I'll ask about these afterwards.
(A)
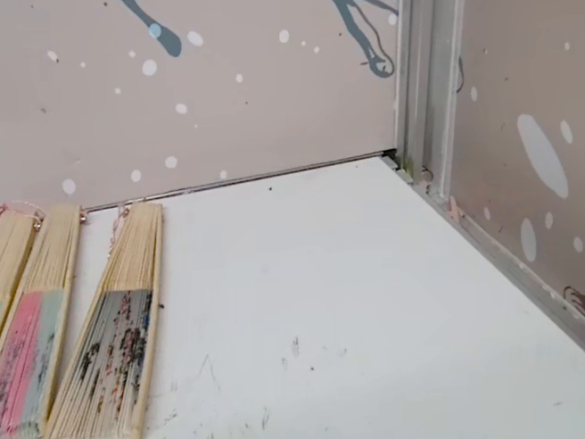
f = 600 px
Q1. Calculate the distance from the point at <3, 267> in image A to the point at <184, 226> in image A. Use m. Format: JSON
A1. {"answer_m": 0.114}

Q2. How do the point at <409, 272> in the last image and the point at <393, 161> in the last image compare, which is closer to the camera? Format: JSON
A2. {"answer": "point at <409, 272> in the last image"}

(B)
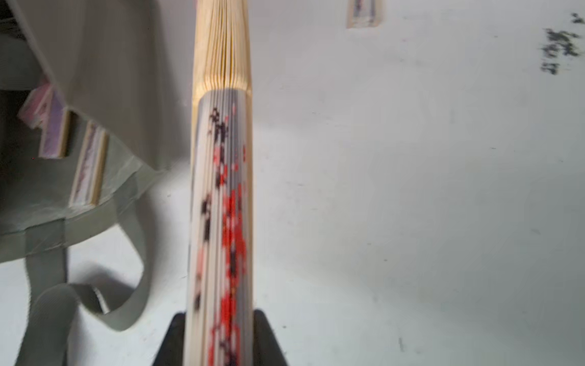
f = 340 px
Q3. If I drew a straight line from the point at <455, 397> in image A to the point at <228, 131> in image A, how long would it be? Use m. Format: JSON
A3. {"answer_m": 0.301}

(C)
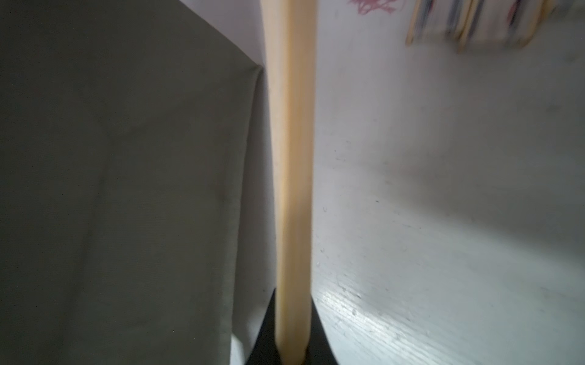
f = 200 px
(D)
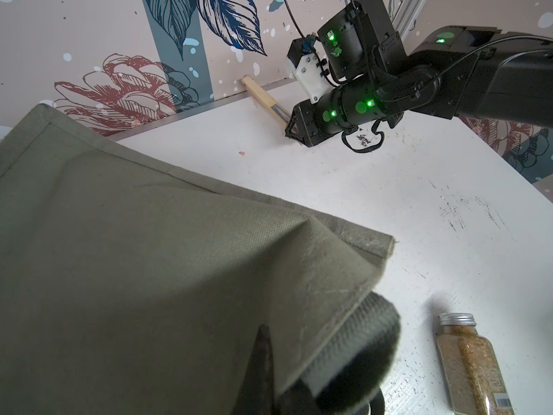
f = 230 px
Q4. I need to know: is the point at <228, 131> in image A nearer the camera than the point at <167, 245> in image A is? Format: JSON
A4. {"answer": false}

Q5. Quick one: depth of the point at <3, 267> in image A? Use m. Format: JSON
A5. {"answer_m": 0.380}

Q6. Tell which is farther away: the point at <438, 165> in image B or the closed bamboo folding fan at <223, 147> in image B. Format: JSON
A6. {"answer": "point at <438, 165> in image B"}

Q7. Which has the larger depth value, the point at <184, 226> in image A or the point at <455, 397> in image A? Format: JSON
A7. {"answer": "point at <184, 226> in image A"}

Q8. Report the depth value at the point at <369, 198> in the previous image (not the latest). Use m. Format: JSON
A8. {"answer_m": 0.159}

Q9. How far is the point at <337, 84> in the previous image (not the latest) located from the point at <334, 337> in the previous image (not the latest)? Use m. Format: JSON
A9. {"answer_m": 0.201}

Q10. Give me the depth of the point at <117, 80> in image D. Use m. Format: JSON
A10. {"answer_m": 0.395}

